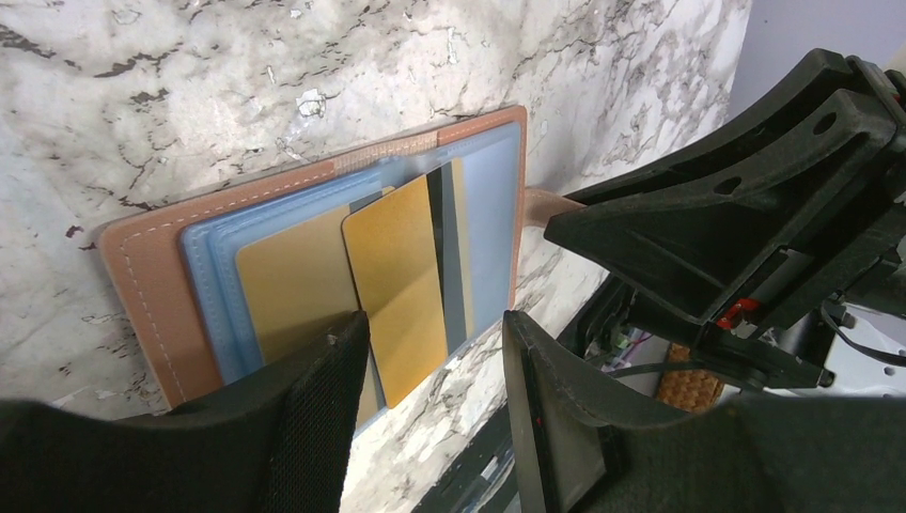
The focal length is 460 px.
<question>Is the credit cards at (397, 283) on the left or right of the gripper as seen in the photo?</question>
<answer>left</answer>
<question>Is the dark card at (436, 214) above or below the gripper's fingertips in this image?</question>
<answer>above</answer>
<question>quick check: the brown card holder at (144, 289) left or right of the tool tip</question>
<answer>left</answer>
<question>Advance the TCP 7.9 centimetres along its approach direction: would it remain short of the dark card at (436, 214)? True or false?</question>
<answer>false</answer>
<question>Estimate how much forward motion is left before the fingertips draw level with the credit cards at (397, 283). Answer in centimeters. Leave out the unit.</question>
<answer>1.8</answer>
